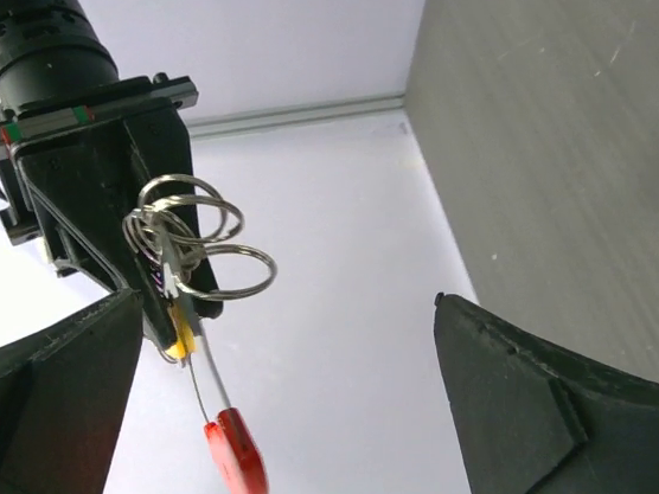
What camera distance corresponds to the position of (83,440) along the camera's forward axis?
103mm

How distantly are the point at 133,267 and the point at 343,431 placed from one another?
62.6 cm

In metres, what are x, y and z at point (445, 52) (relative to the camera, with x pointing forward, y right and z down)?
(0.758, 0.169, -0.286)

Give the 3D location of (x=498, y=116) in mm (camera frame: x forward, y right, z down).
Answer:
(634, 205, -159)

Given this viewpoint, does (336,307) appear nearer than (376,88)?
Yes

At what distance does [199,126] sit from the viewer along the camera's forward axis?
37.45 inches

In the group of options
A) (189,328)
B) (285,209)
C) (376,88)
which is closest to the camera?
(189,328)

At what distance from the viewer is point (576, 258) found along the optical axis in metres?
0.53

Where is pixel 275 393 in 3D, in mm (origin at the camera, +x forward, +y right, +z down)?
(751, -80, 215)

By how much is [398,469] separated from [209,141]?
0.65 m

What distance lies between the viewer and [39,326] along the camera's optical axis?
2.598 feet

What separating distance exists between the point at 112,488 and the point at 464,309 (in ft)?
2.38

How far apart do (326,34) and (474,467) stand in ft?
2.71

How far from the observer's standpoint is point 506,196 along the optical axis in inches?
25.60

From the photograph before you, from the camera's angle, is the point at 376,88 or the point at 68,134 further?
the point at 376,88

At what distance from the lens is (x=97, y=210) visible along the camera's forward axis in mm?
166

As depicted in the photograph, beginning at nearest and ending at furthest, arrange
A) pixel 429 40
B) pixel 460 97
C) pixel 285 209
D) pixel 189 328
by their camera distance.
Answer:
pixel 189 328
pixel 460 97
pixel 429 40
pixel 285 209

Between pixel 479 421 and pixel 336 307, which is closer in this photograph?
pixel 479 421

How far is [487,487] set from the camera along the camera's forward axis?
0.11 meters

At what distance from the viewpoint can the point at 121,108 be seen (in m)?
0.18

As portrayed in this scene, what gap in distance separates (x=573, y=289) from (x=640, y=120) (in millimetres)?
195

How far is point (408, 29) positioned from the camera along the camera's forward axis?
86.1cm

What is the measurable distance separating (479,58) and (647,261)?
0.34 m
